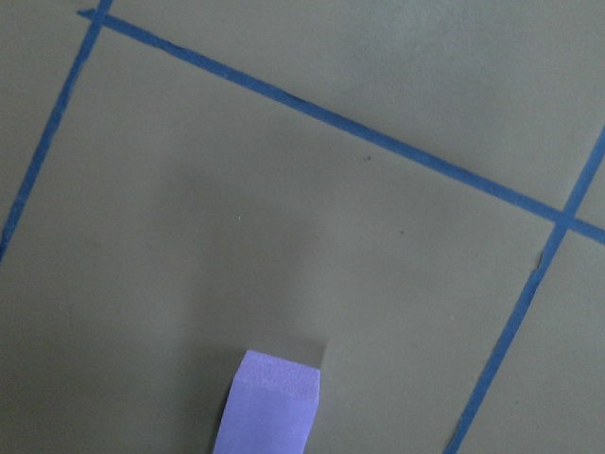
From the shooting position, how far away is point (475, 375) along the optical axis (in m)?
0.345

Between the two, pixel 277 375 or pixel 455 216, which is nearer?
pixel 277 375

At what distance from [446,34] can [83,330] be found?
0.372 m

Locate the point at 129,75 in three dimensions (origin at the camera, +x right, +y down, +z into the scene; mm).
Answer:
(-139, -120, 347)

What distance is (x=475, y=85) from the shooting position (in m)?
0.335

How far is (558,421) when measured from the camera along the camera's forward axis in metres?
0.344

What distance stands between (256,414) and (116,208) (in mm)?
193

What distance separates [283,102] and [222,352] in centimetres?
20.5

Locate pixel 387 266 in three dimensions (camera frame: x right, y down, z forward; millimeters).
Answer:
(66, 32, 344)

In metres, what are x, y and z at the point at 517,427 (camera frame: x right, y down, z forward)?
(0.169, 0.160, 0.345)

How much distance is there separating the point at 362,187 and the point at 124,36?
224 millimetres

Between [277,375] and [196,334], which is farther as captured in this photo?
[196,334]

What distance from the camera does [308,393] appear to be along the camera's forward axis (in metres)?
0.303

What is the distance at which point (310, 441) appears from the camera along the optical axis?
35.4cm

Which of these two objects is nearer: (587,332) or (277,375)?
(277,375)

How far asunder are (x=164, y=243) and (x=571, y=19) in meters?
0.359

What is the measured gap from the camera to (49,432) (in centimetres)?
36.2

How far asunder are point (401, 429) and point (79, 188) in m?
0.323

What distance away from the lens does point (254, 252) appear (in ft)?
1.144

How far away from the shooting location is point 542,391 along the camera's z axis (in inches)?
13.52

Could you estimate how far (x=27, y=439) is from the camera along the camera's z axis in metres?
0.363
